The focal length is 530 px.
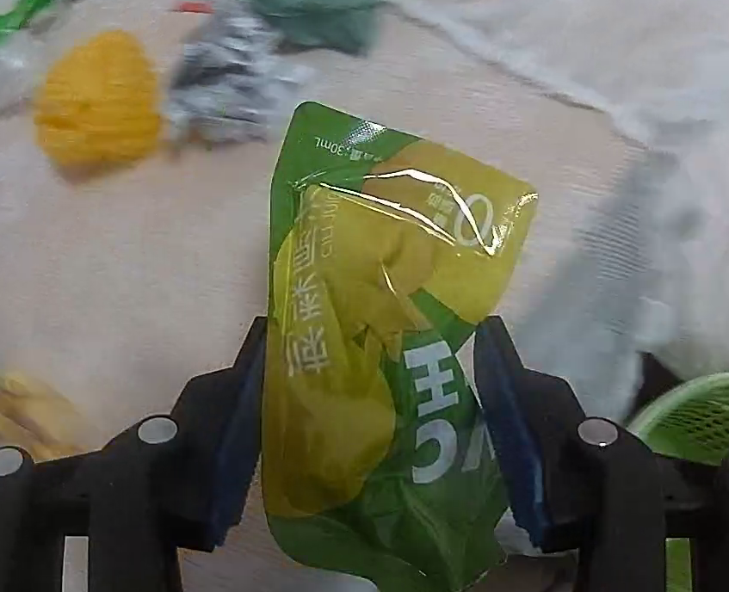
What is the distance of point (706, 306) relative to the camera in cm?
47.9

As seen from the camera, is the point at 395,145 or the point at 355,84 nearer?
the point at 395,145

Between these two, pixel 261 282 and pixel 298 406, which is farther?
pixel 261 282

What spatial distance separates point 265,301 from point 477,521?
12.9cm

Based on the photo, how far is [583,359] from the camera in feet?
0.98

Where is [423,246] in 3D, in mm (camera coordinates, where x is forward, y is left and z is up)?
(115, -13, 11)

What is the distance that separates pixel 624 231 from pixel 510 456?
0.16m

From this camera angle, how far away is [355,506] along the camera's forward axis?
10.2cm

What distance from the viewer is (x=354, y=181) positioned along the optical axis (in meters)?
0.12

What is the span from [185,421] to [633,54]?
0.768 ft

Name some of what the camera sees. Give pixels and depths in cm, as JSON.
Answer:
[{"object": "pouch", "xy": [378, 322], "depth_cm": 10.7}, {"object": "yellow scrap", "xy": [16, 412], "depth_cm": 18.5}]

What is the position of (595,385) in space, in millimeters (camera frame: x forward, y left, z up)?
(354, -163, -69)

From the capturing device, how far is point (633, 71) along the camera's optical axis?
20.3 centimetres

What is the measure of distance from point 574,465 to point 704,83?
0.680 ft

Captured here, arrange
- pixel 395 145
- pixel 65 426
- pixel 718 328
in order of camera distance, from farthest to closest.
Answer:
pixel 718 328 → pixel 65 426 → pixel 395 145

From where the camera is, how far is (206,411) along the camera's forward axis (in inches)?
3.53

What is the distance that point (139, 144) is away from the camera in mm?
245

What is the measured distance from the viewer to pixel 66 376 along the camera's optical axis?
0.724ft
